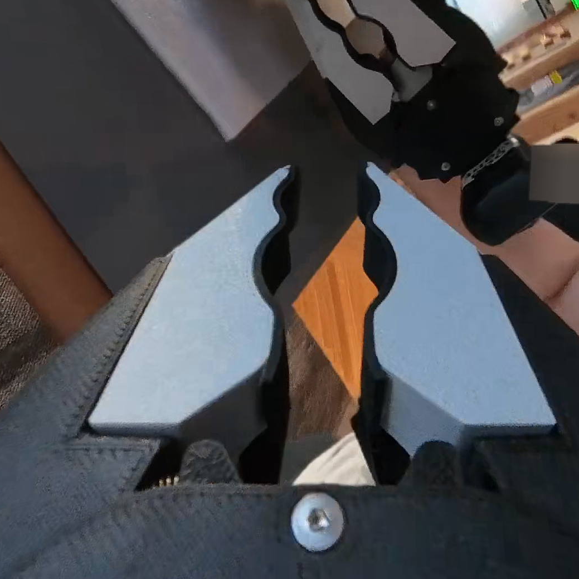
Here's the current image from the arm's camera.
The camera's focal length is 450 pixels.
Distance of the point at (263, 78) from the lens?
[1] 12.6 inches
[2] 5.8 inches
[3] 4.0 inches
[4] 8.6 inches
4
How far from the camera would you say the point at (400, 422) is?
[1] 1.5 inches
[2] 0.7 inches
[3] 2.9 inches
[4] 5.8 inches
3
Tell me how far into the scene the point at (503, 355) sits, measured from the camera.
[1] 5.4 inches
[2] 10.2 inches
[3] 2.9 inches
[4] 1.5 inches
3
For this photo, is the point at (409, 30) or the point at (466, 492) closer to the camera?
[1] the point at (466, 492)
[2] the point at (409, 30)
1
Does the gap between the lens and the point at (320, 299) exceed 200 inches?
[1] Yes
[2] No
2
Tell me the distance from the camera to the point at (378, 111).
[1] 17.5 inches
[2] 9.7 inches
2
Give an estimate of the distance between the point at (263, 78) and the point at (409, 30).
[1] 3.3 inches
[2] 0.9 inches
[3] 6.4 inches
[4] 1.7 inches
1
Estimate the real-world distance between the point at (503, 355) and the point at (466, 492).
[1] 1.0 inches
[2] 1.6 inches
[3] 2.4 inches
1
